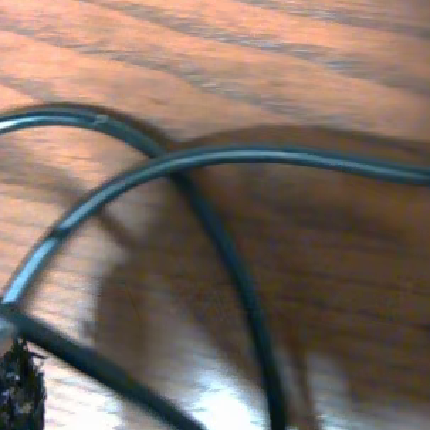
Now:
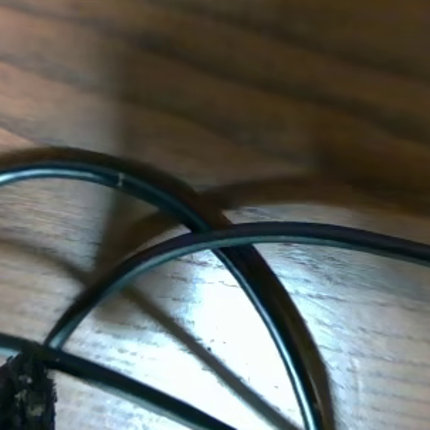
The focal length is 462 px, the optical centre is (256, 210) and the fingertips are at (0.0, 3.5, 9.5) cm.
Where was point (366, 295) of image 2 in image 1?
[332, 237]
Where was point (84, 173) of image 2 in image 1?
[68, 118]
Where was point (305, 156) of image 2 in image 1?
[268, 98]
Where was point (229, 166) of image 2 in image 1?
[201, 112]
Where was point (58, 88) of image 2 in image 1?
[63, 54]
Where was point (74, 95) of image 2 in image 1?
[74, 58]
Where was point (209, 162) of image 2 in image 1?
[184, 109]
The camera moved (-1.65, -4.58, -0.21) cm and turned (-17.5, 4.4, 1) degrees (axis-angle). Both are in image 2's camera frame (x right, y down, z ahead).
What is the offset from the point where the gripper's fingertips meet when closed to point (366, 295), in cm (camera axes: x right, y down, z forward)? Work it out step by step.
Match in image 1: (332, 237)
Lens distortion: small
With the camera's turn undone = (332, 237) rotated by (17.5, -4.4, -1) degrees = (297, 93)
Disparity in y = 93 - 295 = -202 px
Pixels from centre = 93 - 210 = -117 px
Depth = (focal length * move down - pixels from centre * move ahead) / disparity = (462 * (-4.58) - (-117) * (-0.21)) / (-202) = (-2115.96 - 24.57) / (-202) = -2140.53 / (-202) = 10.6 cm
Right of the camera = (x - centre x) * depth / focal length = (366 - 256) * 10.6 / 462 = 2.5 cm
Down from the camera = (y - centre y) * depth / focal length = (295 - 210) * 10.6 / 462 = 2.0 cm
From the fingertips = (right, down, depth) - fingertips = (2.5, 2.0, 10.6) - (0.0, 3.5, 9.5) = (2.5, -1.5, 1.1) cm
Between the fingers? no
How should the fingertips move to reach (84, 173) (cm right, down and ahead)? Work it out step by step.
Match in image 1: (68, 118)
Lens distortion: small
With the camera's turn undone = (68, 118) rotated by (17.5, -4.4, -1) degrees = (-4, -46)
Disparity in y = -46 - 173 = -219 px
Pixels from centre = -46 - 210 = -256 px
Depth = (focal length * move down - pixels from centre * move ahead) / disparity = (462 * (-4.58) - (-256) * (-0.21)) / (-219) = (-2115.96 - 53.76) / (-219) = -2169.72 / (-219) = 9.9 cm
Right of the camera = (x - centre x) * depth / focal length = (84 - 256) * 9.9 / 462 = -3.7 cm
Down from the camera = (y - centre y) * depth / focal length = (173 - 210) * 9.9 / 462 = -0.8 cm
From the fingertips = (right, down, depth) - fingertips = (-3.7, -0.8, 9.9) - (0.0, 3.5, 9.5) = (-3.7, -4.3, 0.4) cm
Between the fingers? no
